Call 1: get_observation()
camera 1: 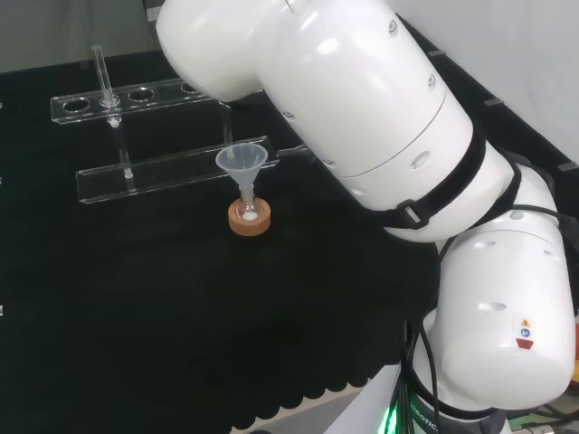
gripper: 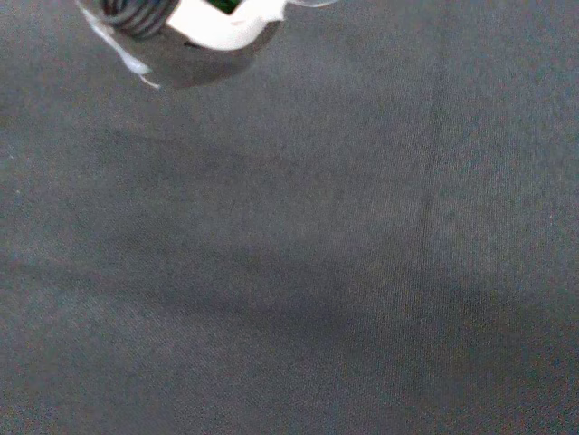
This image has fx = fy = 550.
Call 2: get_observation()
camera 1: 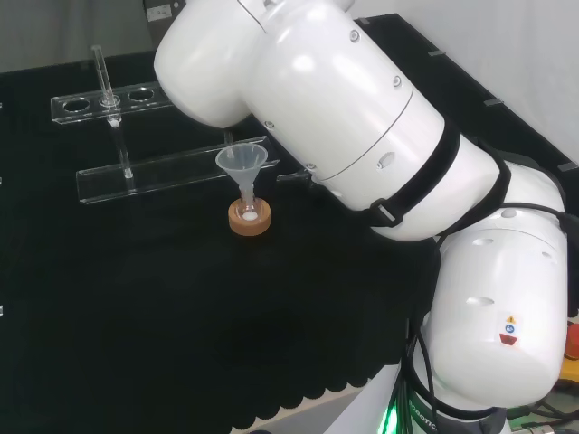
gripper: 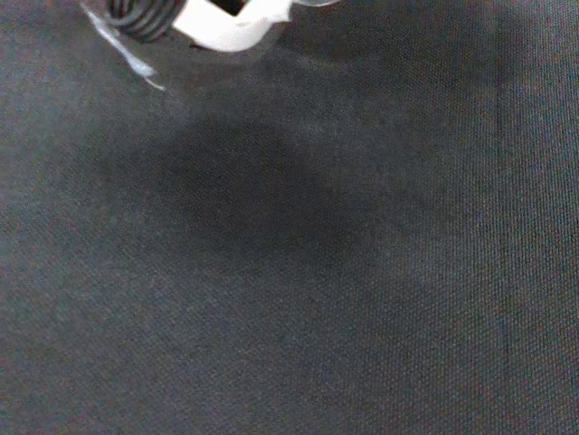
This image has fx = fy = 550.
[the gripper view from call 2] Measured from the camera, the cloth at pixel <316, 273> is 119mm away.
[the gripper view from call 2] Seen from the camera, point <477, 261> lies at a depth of 121mm.
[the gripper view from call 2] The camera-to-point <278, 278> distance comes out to 118mm.
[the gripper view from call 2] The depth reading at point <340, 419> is 106mm.
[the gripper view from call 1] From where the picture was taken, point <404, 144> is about 220mm away.
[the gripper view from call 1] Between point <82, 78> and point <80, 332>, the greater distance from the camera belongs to point <82, 78>.
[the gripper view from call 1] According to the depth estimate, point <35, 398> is 171mm from the camera.
